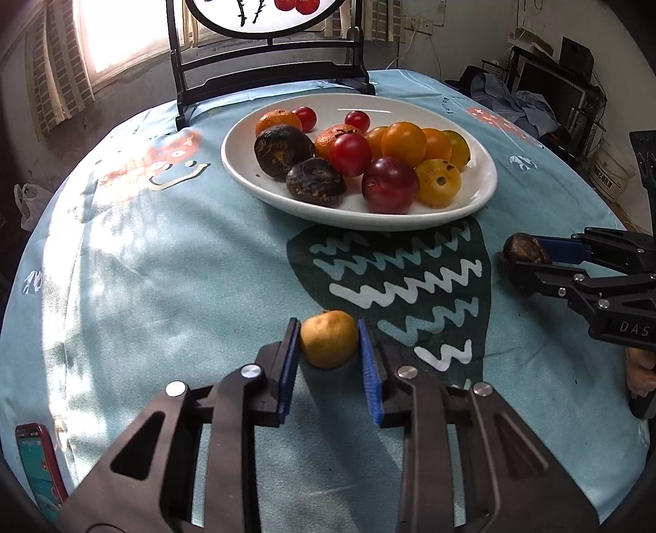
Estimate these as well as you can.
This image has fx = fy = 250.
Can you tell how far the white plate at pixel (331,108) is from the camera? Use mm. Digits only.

283

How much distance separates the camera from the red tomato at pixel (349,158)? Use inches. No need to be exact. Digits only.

6

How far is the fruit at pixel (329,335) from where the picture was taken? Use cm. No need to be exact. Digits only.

10

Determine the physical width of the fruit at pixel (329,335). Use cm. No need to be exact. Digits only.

3

